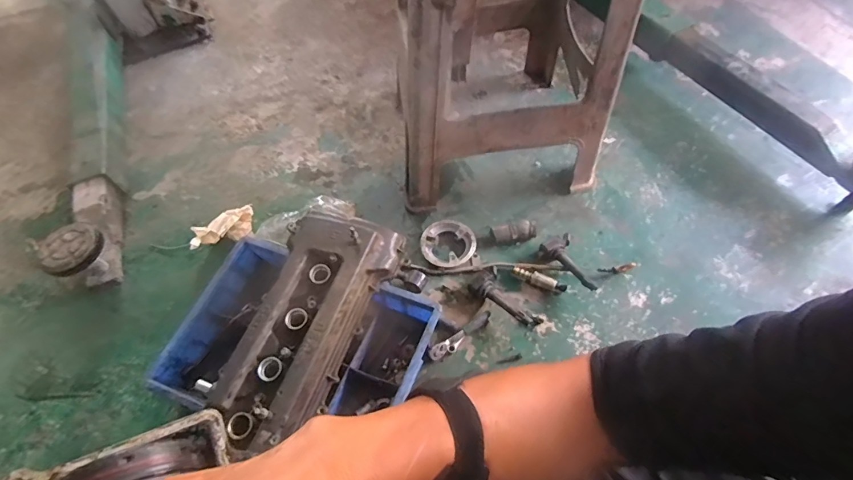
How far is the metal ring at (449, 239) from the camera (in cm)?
95.0
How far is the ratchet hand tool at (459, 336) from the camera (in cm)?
83.7
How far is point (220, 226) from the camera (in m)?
0.962
